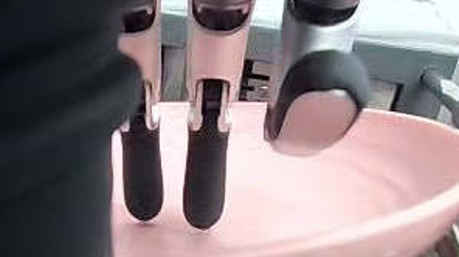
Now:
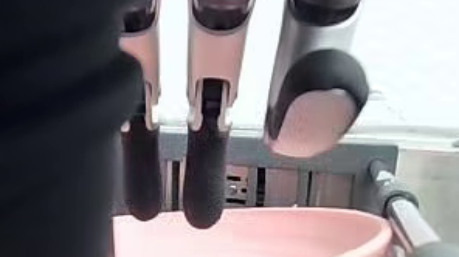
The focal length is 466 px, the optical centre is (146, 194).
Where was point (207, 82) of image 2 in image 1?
on the gripper
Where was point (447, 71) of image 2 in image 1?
out of view
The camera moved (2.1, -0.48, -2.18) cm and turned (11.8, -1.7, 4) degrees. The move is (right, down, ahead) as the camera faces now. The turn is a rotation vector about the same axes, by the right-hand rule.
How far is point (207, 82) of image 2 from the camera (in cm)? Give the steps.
Same point in image 1: it moves with the camera, so can't triangulate
Depth ≈ 13.6 cm
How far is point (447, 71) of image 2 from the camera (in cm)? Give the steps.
Same point in image 1: out of view, so can't triangulate
Depth ≈ 38.3 cm
